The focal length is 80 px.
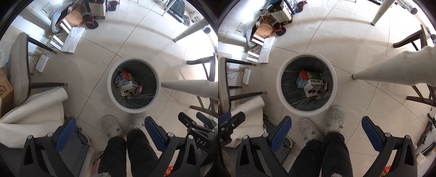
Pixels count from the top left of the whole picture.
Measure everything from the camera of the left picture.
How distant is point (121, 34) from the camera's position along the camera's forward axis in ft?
1.915

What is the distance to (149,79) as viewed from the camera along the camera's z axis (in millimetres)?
411

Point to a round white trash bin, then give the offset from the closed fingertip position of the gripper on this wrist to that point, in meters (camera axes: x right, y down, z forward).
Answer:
[112, 95], offset (0.013, -0.023, 0.237)

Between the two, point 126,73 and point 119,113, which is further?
point 119,113

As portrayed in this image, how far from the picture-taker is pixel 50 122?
1.249ft

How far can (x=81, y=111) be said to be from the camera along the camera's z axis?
647 millimetres

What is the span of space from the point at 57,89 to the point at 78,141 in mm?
420

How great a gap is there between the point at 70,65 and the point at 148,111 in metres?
0.753

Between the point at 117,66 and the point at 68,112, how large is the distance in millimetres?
579

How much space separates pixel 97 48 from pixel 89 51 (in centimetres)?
6.7

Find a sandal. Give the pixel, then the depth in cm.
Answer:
[90, 22], 53.3 cm

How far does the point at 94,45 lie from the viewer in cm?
59.7

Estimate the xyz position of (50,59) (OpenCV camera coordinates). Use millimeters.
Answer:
(-569, -317, 605)

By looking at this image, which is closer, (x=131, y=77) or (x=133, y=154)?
(x=133, y=154)

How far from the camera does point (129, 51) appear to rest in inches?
23.52

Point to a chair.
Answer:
(20, 65)

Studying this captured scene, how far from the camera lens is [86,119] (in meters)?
0.652

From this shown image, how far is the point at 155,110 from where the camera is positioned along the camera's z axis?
2.099ft

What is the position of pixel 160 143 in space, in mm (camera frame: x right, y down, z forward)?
(53, 53, 65)

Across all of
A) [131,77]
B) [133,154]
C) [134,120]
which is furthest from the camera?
[134,120]
